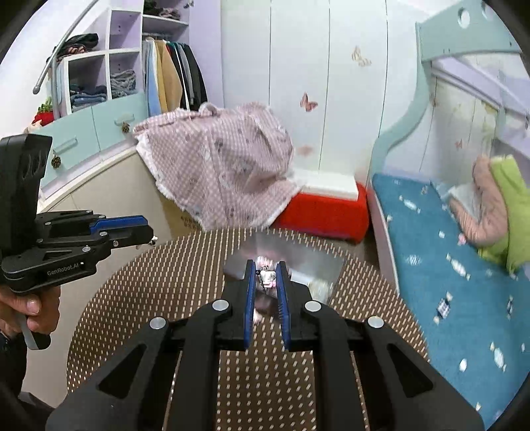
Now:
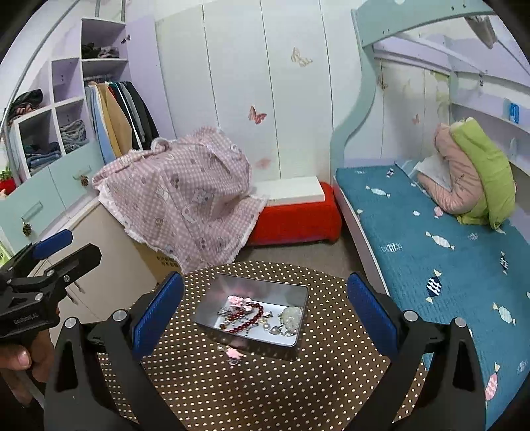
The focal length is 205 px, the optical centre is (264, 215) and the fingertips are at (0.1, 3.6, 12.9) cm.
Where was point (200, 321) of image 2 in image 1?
[229, 273]
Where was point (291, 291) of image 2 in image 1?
[323, 264]
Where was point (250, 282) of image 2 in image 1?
[286, 245]
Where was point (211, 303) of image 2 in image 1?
[240, 260]
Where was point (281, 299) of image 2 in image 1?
[312, 270]
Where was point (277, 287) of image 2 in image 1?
[310, 256]
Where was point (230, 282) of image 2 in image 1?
[264, 242]
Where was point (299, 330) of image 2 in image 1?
[325, 303]
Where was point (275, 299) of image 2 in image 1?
[306, 268]
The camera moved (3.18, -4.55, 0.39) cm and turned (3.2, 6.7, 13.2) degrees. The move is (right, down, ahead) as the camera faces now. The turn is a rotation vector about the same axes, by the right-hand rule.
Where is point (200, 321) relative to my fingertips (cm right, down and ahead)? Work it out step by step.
Same point in image 1: (229, 273)
Lens distortion: too large to triangulate
Estimated depth ≈ 25.7 cm
Right of the camera ≈ -9.3 cm
Down from the camera ≈ 15.2 cm
Offset = (right, down, depth) - fingertips = (-9.3, 15.2, 25.7) - (0.1, 3.6, 12.9) = (-9.4, 11.6, 12.8) cm
Is that point where the fingertips would close? no
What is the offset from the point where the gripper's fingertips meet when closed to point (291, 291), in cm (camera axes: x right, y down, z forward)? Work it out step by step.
Same point in image 1: (323, 264)
Lens distortion: too large to triangulate
Estimated depth ≈ 28.1 cm
Right of the camera ≈ 3.8 cm
Down from the camera ≈ 11.0 cm
Offset = (right, down, depth) - fingertips = (3.8, 11.0, 28.1) - (0.1, 3.6, 12.9) = (3.7, 7.4, 15.2) cm
Is that point where the fingertips would close? no
